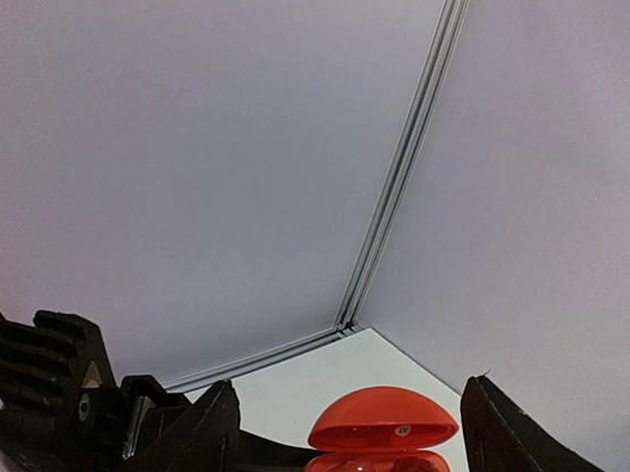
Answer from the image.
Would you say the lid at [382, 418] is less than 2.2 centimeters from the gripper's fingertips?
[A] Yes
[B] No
A

